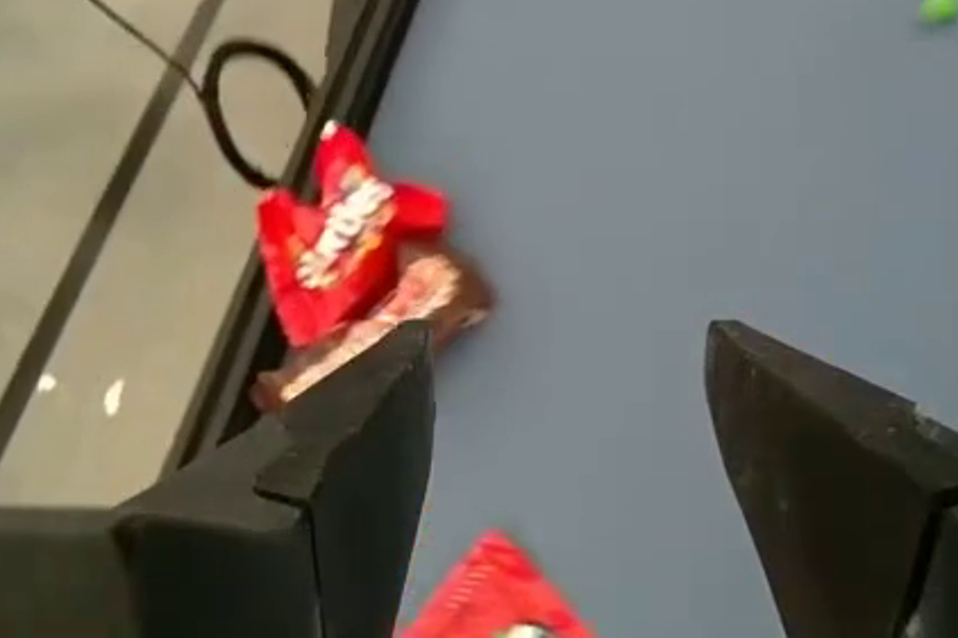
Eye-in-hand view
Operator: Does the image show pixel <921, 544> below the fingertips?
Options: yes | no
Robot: yes
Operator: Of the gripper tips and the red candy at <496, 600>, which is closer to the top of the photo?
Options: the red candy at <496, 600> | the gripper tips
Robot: the gripper tips
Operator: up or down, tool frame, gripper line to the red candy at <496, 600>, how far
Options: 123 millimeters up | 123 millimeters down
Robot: 123 millimeters down
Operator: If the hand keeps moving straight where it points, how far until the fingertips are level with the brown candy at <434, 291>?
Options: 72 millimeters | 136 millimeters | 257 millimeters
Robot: 136 millimeters
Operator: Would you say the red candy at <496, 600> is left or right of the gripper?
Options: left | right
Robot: left
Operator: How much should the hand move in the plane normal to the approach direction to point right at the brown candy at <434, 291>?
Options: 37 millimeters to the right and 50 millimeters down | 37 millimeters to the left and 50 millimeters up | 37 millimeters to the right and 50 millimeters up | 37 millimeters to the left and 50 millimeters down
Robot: 37 millimeters to the left and 50 millimeters down
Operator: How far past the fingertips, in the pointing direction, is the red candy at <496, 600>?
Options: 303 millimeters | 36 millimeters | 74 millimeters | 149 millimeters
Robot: 74 millimeters
